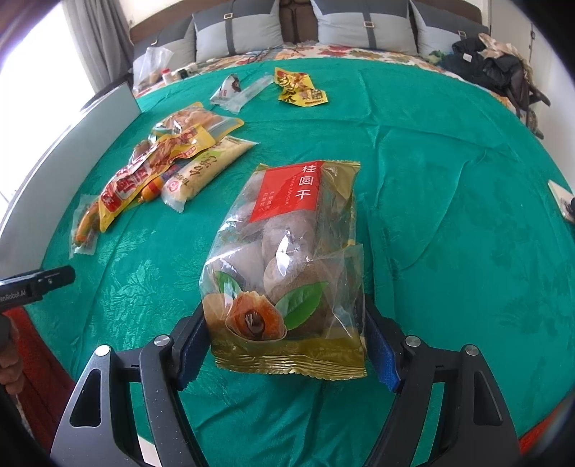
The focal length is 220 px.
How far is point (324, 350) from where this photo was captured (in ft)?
0.270

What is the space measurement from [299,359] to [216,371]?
59 millimetres

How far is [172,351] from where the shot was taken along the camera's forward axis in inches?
2.66

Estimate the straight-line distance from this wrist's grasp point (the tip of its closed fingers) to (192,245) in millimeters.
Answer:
84

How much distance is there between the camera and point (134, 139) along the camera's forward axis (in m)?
0.312

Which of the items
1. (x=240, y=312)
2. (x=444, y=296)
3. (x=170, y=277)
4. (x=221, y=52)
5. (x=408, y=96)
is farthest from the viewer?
(x=221, y=52)

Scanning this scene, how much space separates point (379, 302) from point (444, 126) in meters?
0.256

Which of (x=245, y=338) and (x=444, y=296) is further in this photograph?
(x=444, y=296)

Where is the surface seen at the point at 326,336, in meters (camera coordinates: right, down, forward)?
(0.017, 0.039, 0.081)

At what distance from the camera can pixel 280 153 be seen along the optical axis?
0.671 ft

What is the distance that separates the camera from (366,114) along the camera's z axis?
23.1 cm

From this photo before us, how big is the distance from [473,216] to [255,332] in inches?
7.44

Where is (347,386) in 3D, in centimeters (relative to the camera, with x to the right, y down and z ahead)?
(3.4, 8.0, 9.6)

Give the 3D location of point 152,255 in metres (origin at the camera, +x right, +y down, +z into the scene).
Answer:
(-0.110, 0.015, 0.161)

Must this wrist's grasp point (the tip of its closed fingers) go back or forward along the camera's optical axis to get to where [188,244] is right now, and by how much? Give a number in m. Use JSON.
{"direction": "forward", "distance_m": 0.032}

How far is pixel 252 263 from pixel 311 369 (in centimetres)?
5.3

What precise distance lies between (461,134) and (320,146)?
0.672 feet

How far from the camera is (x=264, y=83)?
12.16 inches

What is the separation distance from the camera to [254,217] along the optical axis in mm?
103

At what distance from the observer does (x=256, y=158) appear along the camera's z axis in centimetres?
20.4

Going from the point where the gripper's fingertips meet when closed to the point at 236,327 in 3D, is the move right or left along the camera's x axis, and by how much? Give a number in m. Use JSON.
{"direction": "left", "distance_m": 0.021}

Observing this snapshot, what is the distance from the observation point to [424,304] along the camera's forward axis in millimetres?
112

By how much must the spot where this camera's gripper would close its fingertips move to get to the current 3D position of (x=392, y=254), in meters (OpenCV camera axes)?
(0.070, -0.026, 0.004)

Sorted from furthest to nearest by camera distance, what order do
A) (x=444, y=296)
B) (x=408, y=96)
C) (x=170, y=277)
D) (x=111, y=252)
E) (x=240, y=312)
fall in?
(x=408, y=96), (x=111, y=252), (x=170, y=277), (x=444, y=296), (x=240, y=312)

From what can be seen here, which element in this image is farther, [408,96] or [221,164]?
[408,96]

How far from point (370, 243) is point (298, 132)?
0.495 ft

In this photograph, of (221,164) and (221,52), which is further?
(221,52)
